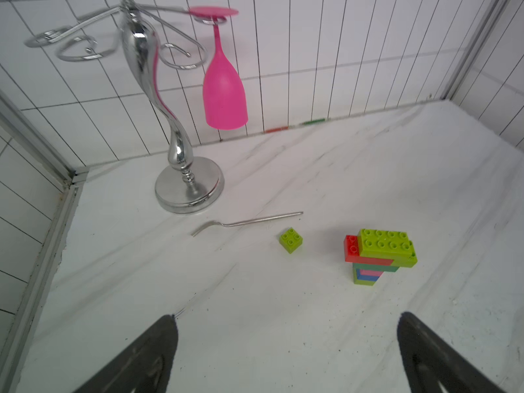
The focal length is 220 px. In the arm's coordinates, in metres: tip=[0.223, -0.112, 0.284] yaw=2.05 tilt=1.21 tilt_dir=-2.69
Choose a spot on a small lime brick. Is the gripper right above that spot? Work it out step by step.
Small lime brick: pixel (291, 239)
Where the gripper would land: (271, 383)
Gap right in the picture ≈ 0.032 m
Gap up in the picture ≈ 0.193 m
Picture right, in the arm's axes = (cos(yaw), sin(yaw)) = (cos(2.05), sin(2.05)) = (-0.461, 0.887)
Picture up, in the arm's axes = (-sin(yaw), cos(yaw)) = (-0.887, -0.461)
Move = gap right · picture right + gap up · picture up = 0.032 · (-0.461, 0.887) + 0.193 · (-0.887, -0.461) = (-0.186, -0.061) m
Target = tip + move = (0.223, -0.112) + (-0.186, -0.061) = (0.037, -0.173) m
Length of the move = √((-0.186)² + (-0.061)²) = 0.196 m
Lined up (within 0.02 m)? 0.196 ≥ 0.02, so no
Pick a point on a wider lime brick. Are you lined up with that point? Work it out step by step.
Wider lime brick: pixel (387, 244)
Where the gripper would land: (271, 383)
Gap right in the picture ≈ 0.154 m
Gap up in the picture ≈ 0.133 m
Picture right, in the arm's axes = (cos(yaw), sin(yaw)) = (cos(2.05), sin(2.05)) = (-0.461, 0.887)
Picture up, in the arm's axes = (-sin(yaw), cos(yaw)) = (-0.887, -0.461)
Move = gap right · picture right + gap up · picture up = 0.154 · (-0.461, 0.887) + 0.133 · (-0.887, -0.461) = (-0.189, 0.075) m
Target = tip + move = (0.223, -0.112) + (-0.189, 0.075) = (0.034, -0.037) m
Length of the move = √((-0.189)² + 0.075²) = 0.203 m
Lined up (within 0.02 m)? 0.203 ≥ 0.02, so no
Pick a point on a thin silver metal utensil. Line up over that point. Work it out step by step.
Thin silver metal utensil: pixel (208, 224)
Where the gripper would land: (271, 383)
Gap right in the picture ≈ -0.132 m
Gap up in the picture ≈ 0.234 m
Picture right, in the arm's axes = (cos(yaw), sin(yaw)) = (cos(2.05), sin(2.05)) = (-0.461, 0.887)
Picture up, in the arm's axes = (-sin(yaw), cos(yaw)) = (-0.887, -0.461)
Move = gap right · picture right + gap up · picture up = -0.132 · (-0.461, 0.887) + 0.234 · (-0.887, -0.461) = (-0.147, -0.225) m
Target = tip + move = (0.223, -0.112) + (-0.147, -0.225) = (0.076, -0.337) m
Length of the move = √((-0.147)² + (-0.225)²) = 0.269 m
Lined up before moving (within 0.02 m)? 0.269 ≥ 0.02, so no
